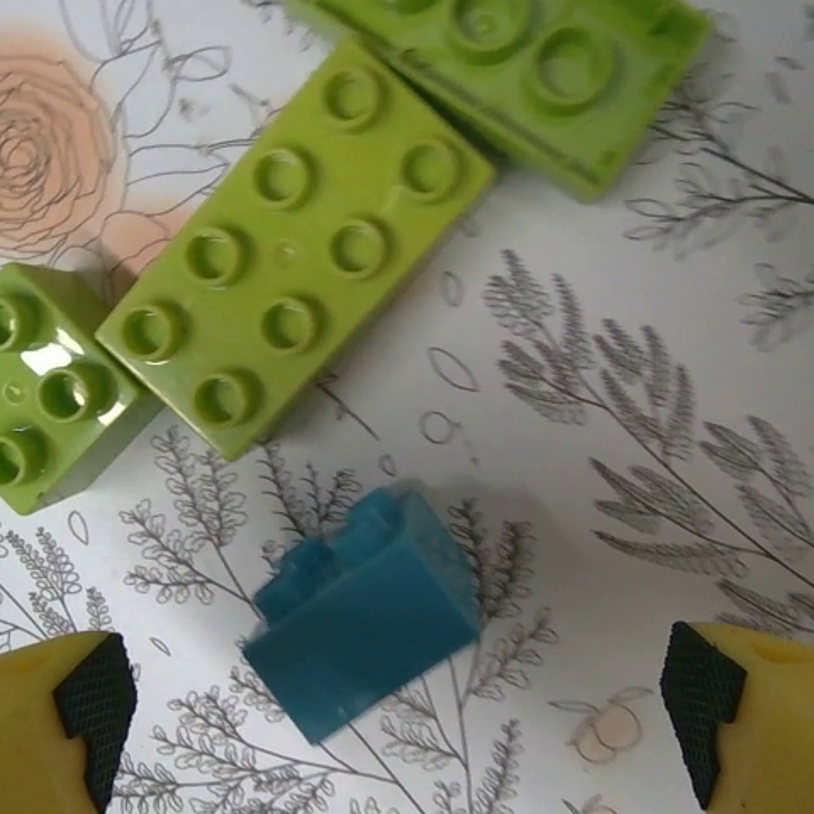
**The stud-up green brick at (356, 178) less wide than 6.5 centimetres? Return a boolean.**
true

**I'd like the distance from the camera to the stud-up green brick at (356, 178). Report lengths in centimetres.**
10.3

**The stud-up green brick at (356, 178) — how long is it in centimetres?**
6.2

